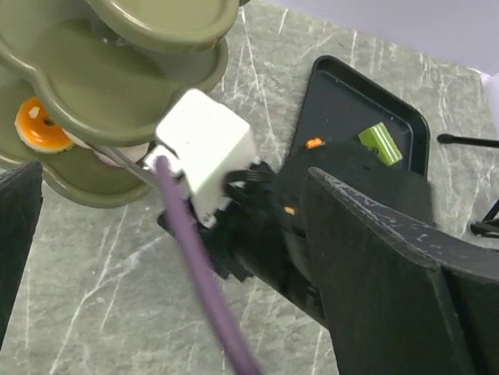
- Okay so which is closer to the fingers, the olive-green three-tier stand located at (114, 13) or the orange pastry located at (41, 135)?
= olive-green three-tier stand
